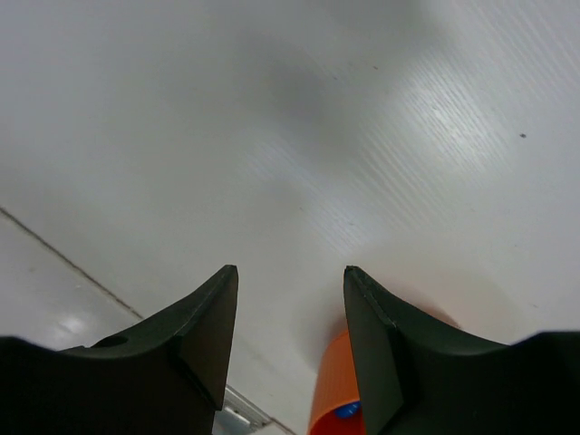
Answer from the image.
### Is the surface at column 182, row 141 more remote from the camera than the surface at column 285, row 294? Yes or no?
no

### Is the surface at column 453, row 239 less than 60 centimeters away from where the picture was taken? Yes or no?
yes

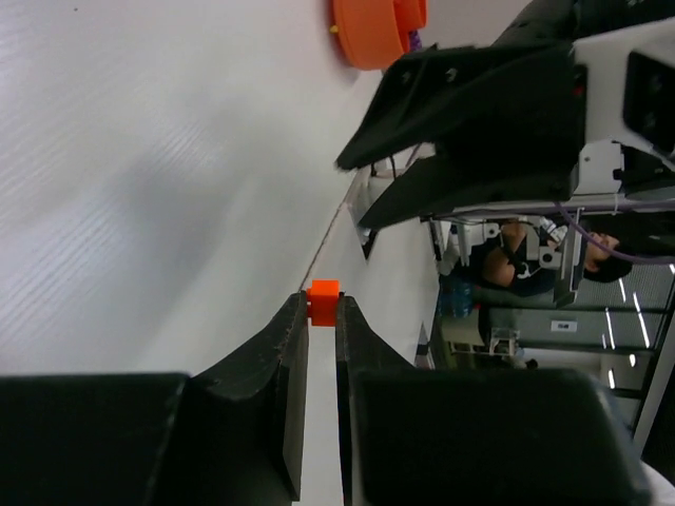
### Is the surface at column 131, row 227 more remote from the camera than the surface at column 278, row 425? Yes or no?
yes

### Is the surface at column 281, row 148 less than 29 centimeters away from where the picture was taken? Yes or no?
no

